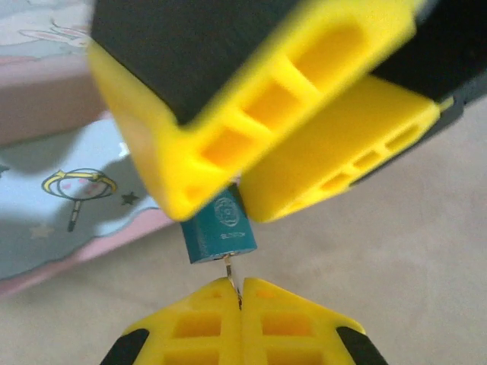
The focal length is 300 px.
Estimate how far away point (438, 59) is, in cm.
7.6
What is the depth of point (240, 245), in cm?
9.0
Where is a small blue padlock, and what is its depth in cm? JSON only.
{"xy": [218, 232], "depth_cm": 9.1}
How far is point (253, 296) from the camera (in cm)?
7.8
